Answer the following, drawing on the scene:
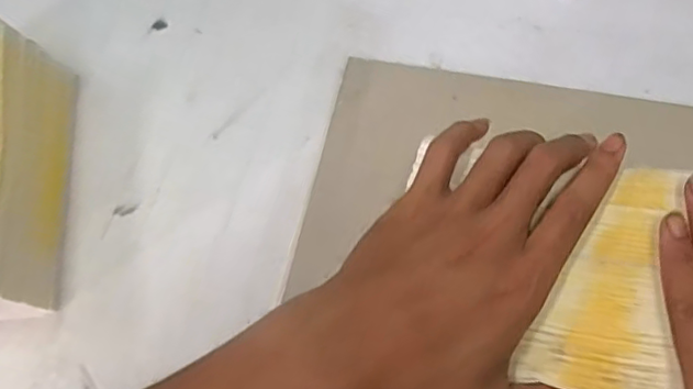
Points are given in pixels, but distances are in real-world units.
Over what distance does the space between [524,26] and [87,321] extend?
369 mm

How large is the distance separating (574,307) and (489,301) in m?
0.050

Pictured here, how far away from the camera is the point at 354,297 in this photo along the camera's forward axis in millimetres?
286

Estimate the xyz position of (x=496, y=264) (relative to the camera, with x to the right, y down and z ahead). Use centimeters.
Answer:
(6.7, 3.1, 28.4)

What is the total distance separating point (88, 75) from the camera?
1.846 ft

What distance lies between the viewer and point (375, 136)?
481 millimetres

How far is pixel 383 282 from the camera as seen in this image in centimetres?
28.6

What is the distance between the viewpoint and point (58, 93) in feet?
1.777

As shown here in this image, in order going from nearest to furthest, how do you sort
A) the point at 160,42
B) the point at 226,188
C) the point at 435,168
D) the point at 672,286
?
the point at 672,286
the point at 435,168
the point at 226,188
the point at 160,42

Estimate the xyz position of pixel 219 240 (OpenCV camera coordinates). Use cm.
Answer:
(-8.0, 3.1, 49.1)

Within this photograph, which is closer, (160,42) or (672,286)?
(672,286)

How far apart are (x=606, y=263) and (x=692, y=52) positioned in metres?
0.220

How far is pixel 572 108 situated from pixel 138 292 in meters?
0.326

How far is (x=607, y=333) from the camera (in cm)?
28.8

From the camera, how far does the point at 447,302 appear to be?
28.0 cm

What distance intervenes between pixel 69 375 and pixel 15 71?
205 millimetres

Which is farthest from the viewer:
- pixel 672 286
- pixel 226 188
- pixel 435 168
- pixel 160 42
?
pixel 160 42

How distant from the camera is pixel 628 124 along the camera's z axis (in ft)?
1.391

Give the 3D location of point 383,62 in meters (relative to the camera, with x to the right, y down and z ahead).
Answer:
(0.031, -0.098, 0.495)

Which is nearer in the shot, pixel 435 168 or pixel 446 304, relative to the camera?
pixel 446 304

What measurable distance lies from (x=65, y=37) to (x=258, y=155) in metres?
0.189

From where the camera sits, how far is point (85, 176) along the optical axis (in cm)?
53.7
